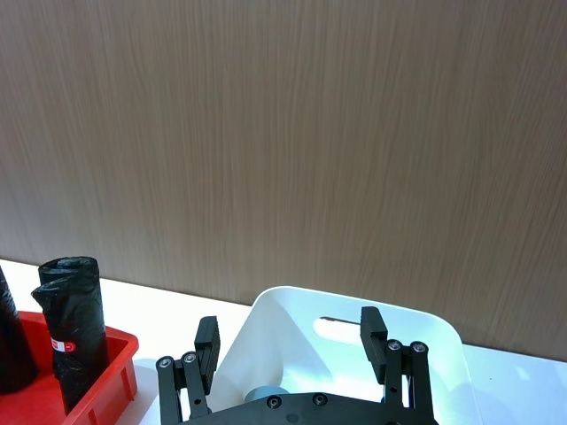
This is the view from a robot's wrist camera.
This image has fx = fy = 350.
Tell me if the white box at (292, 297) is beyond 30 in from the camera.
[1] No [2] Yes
1
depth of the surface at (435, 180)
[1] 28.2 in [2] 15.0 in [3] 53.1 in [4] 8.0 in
2
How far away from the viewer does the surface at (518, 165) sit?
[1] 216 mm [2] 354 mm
2
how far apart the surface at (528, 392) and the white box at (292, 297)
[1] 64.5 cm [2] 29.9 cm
2
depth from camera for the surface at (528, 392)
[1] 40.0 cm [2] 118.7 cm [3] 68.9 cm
1
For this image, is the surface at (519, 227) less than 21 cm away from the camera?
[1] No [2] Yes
1
